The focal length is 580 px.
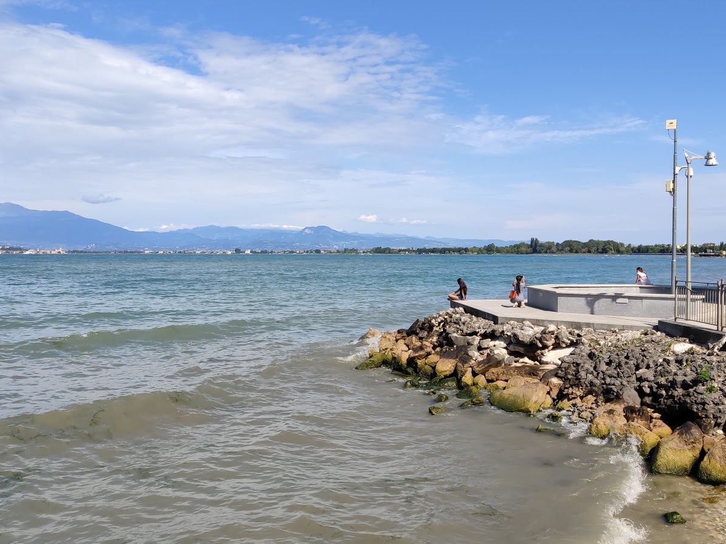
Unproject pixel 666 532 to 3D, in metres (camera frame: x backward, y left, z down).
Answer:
(-6.97, -3.78, 3.24)

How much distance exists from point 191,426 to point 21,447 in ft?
9.59

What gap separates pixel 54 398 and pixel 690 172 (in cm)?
1890

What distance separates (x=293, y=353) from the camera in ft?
64.4

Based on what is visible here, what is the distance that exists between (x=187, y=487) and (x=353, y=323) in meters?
18.6

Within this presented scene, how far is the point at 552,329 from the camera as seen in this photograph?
15.6 m

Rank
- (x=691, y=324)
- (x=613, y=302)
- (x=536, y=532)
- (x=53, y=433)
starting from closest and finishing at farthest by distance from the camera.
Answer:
(x=536, y=532) < (x=53, y=433) < (x=691, y=324) < (x=613, y=302)

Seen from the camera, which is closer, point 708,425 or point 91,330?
point 708,425

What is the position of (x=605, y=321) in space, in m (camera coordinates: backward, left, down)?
(-15.98, -6.90, 1.42)

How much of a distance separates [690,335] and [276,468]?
33.9 feet

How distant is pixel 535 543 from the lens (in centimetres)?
697

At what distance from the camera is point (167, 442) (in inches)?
433

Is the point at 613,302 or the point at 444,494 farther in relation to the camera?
the point at 613,302

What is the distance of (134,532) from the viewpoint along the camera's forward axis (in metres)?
7.55

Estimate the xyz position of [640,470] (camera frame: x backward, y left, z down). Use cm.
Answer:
(-883, -437, 313)

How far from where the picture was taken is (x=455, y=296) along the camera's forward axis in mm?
24571

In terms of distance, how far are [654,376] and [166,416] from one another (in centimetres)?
1015

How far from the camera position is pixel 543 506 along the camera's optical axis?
7.94 m

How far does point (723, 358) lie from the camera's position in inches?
445

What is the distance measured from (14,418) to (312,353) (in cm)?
930

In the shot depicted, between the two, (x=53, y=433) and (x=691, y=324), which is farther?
(x=691, y=324)

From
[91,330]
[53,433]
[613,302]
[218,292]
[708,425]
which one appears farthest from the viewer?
[218,292]

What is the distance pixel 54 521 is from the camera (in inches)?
311
